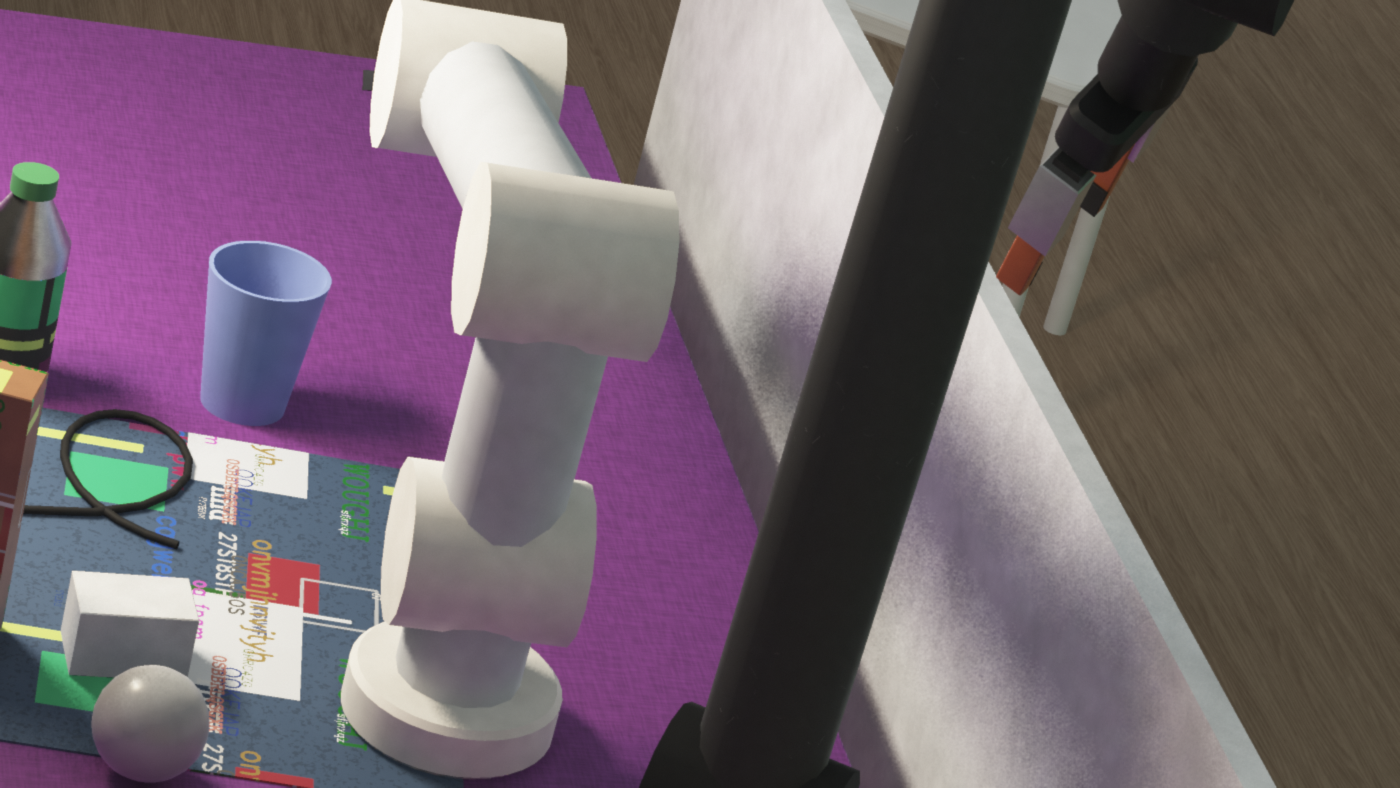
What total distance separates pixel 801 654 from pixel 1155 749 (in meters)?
0.28

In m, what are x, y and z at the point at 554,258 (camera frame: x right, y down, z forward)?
(-0.080, -0.075, 2.129)

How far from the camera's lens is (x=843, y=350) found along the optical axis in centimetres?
188.5

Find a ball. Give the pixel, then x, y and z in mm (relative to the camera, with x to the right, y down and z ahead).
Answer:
(150, 723), at (-309, 185, 2167)

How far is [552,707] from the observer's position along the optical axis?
7.587 ft

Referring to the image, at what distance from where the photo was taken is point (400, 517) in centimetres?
227.3

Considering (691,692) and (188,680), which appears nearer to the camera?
(188,680)

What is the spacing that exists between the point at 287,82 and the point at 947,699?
36.00 inches

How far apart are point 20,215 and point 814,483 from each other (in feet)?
2.56

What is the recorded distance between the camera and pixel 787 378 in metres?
2.82

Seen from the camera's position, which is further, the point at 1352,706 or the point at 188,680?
the point at 1352,706

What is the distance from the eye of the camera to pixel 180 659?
2295mm

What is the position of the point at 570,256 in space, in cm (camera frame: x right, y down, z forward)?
(-7.2, -7.6, 213.1)

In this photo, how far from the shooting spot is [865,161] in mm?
2707

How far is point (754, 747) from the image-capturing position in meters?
1.97

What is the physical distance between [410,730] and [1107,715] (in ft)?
1.34

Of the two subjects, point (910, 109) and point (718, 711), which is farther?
point (718, 711)

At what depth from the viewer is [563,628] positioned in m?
2.26

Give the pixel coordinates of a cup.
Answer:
(258, 328)
